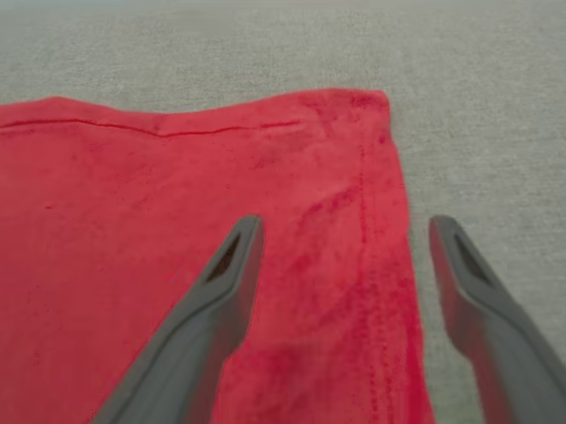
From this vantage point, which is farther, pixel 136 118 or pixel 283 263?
pixel 136 118

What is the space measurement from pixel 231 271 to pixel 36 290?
103 mm

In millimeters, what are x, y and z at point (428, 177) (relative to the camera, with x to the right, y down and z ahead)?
(60, -14, 169)

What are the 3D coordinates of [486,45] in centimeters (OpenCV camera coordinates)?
(11.9, -9.8, 23.1)

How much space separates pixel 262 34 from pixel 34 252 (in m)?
0.181

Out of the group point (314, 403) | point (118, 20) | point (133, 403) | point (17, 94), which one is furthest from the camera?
point (118, 20)

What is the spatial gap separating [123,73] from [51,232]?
0.387 feet

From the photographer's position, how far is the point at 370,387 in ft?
0.394

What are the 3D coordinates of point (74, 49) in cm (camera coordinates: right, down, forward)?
(-13.4, -10.5, 28.6)

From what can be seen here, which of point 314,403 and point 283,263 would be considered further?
point 283,263

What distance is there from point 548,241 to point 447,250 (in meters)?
0.083

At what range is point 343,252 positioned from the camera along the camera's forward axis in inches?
5.86

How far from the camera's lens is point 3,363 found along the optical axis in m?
0.143

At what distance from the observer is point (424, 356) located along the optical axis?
126mm

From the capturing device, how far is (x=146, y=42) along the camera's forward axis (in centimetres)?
28.0

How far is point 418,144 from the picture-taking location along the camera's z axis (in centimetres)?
18.1

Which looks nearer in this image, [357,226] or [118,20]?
[357,226]

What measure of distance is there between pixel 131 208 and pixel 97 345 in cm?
5.5

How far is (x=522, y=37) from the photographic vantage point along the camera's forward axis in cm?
23.5

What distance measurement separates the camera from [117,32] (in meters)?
0.298

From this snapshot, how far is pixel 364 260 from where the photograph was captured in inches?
5.72

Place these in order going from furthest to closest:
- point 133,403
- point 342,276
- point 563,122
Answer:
point 563,122 > point 342,276 > point 133,403

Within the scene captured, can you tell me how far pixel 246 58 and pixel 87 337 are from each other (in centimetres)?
17.1
